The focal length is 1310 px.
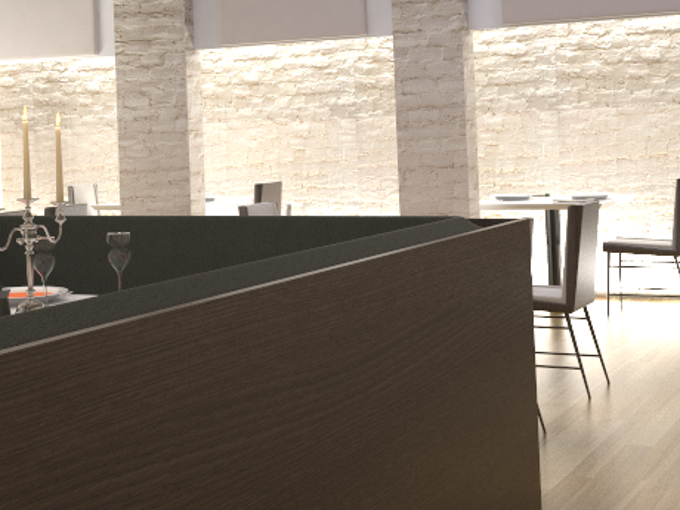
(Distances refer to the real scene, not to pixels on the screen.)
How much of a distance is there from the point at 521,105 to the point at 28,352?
831 centimetres

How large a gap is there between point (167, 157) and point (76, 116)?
244 cm

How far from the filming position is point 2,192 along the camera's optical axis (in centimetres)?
1218

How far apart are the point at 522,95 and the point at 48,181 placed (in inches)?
178

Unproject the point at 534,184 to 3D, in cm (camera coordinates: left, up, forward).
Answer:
(-145, 54, 1007)

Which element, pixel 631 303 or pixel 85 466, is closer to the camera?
pixel 85 466

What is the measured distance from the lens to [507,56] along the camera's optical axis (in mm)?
10050

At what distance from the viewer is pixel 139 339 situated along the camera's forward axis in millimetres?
2345

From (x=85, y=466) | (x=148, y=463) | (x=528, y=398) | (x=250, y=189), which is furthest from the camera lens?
(x=250, y=189)

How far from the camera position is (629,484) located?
4949 millimetres

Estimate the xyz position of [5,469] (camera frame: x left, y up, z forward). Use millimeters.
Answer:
(512, -328, 2010)

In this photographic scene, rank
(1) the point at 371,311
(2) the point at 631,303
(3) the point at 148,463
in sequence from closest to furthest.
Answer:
(3) the point at 148,463 < (1) the point at 371,311 < (2) the point at 631,303

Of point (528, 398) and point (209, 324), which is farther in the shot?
point (528, 398)

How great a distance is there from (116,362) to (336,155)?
27.9ft

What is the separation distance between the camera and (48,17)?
33.0 feet

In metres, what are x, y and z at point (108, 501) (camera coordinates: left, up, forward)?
(0.40, -0.42, 2.27)

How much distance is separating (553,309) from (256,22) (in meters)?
3.81

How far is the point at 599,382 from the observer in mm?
6811

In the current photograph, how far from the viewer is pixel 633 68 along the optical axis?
9.68 meters

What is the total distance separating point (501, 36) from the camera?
10046 mm

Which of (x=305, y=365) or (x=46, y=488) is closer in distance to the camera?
(x=46, y=488)

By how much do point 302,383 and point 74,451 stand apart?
85 centimetres

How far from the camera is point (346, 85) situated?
418 inches
